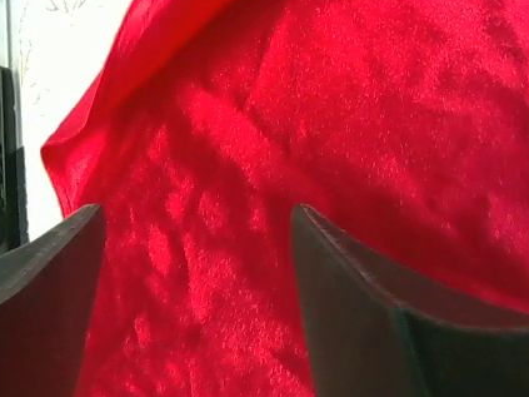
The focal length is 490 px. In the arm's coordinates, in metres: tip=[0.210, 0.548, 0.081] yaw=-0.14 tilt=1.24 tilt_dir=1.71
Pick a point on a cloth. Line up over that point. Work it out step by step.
Cloth: pixel (363, 41)
Going straight down, the gripper lands at: (287, 232)
Gap right in the image ≈ 0.037 m
Gap up in the image ≈ 0.068 m
Image right, in the arm's axes = (cos(yaw), sin(yaw)) = (cos(-0.14), sin(-0.14)) = (0.990, -0.140)
Image up, in the arm's axes = (-sin(yaw), cos(yaw)) = (0.140, 0.990)
Move = gap right * image right + gap up * image up = 0.037 * (0.990, -0.140) + 0.068 * (0.140, 0.990) = (0.046, 0.062) m
Target = tip + move = (0.210, 0.548) + (0.046, 0.062) = (0.256, 0.610) m
Length of the move = sqrt(0.046^2 + 0.062^2) = 0.077 m
Lined up already (within 0.02 m)? 0.077 >= 0.02, so no
